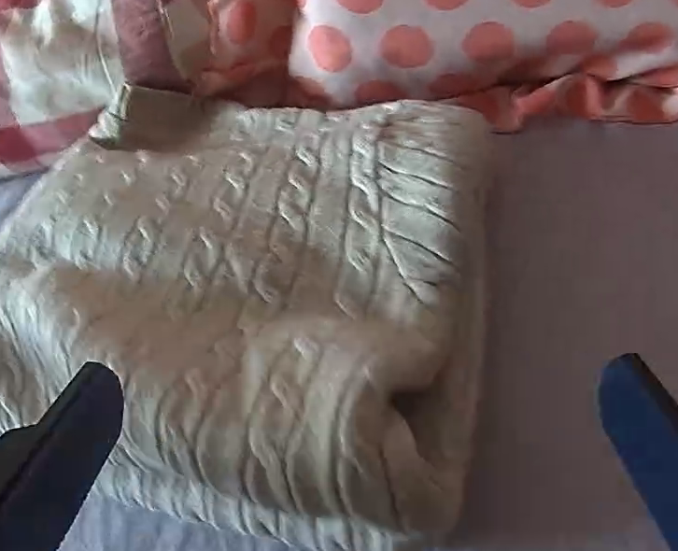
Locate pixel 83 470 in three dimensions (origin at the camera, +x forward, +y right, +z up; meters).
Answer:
(0.091, -0.045, -0.035)

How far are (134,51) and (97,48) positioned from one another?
0.02 metres

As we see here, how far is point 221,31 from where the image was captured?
301 mm

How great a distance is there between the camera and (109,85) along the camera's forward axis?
297 mm

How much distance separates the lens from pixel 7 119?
0.999 ft

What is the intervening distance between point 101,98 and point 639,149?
302 mm

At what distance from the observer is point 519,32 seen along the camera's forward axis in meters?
0.29

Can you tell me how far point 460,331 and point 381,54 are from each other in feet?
0.61

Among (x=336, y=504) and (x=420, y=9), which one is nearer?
(x=336, y=504)

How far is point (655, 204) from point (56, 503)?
0.26 m

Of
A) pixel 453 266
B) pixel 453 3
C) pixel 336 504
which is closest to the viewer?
pixel 336 504

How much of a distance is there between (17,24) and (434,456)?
31.9cm

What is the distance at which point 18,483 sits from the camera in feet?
0.23

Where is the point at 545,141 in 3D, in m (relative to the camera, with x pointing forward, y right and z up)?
(0.292, 0.112, 0.071)

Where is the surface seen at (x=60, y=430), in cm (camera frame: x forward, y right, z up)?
(8.6, -4.6, -2.7)

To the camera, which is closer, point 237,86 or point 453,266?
point 453,266

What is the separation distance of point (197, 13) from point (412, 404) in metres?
0.25

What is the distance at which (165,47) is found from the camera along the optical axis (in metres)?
0.29

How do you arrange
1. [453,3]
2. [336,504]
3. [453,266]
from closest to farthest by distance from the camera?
[336,504]
[453,266]
[453,3]

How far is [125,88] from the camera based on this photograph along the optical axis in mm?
293

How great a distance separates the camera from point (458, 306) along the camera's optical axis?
17.7cm

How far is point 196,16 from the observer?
0.955ft

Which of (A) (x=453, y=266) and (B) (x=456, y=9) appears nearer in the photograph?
(A) (x=453, y=266)
